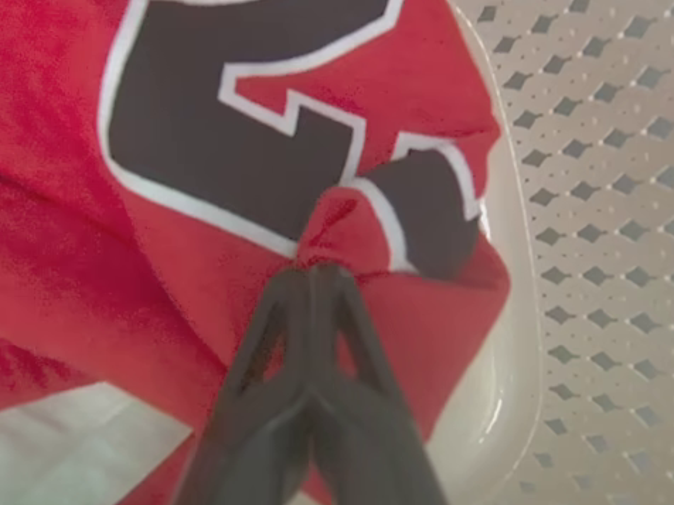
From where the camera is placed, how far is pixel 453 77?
16.4 cm

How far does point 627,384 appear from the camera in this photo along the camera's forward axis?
20.5cm

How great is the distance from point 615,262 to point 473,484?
9.2 centimetres

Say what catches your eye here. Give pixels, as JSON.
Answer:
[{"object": "jersey", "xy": [20, 41]}]

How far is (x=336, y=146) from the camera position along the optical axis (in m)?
0.151

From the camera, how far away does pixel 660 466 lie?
0.623ft

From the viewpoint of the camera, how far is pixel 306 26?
15.7cm

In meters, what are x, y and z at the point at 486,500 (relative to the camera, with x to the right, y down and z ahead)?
(0.051, 0.085, 0.239)

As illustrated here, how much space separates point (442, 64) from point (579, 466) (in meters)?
0.133

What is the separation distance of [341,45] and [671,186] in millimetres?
93

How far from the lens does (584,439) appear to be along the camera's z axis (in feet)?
0.720

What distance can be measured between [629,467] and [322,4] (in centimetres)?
15.3

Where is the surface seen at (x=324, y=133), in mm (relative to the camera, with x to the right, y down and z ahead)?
(-3, -26, 151)

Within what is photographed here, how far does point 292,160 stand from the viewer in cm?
14.8

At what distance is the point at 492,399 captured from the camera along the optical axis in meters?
0.248
